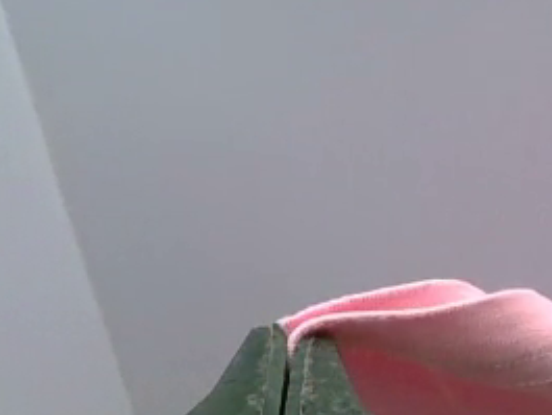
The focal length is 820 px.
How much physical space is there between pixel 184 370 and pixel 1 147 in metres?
0.291

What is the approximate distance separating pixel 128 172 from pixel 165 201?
4.3 cm

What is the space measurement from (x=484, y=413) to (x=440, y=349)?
0.018 meters

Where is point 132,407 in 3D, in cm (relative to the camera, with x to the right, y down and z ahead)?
(-14.8, 20.7, 84.1)

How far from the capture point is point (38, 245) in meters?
0.707

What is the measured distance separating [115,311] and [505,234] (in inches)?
15.17

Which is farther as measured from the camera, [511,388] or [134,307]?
[134,307]

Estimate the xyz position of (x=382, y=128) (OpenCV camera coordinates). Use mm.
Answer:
(96, -70, 730)

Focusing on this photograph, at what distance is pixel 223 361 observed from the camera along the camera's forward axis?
820mm

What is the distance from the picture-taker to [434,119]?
2.377 feet

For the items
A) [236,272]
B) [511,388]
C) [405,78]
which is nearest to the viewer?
[511,388]

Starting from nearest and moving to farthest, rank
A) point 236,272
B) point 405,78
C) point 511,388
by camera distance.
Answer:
point 511,388 < point 405,78 < point 236,272

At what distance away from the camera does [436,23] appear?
70.0 cm

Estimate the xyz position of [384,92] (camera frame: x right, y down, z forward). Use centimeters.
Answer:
(9.6, -10.0, 72.0)

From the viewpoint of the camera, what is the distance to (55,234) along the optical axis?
2.436 feet

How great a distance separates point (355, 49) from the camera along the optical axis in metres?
0.711

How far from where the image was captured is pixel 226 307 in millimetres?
800

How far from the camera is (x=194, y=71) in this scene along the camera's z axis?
72.9cm

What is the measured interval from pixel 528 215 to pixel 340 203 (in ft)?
0.572

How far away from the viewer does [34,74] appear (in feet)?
2.432

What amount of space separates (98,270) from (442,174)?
1.117 ft
